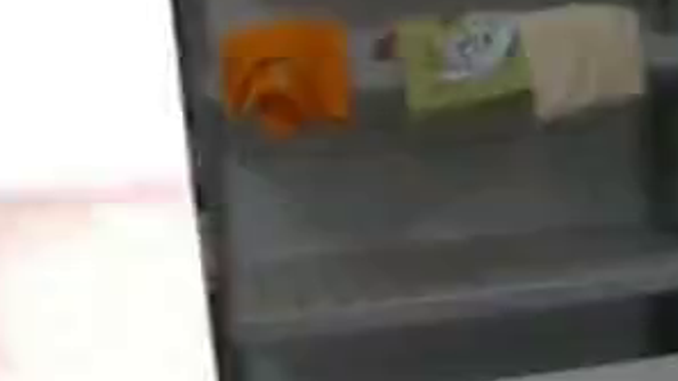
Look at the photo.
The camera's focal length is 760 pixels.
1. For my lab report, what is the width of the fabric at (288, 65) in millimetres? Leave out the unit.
180
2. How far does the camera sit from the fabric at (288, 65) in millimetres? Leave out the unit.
1069
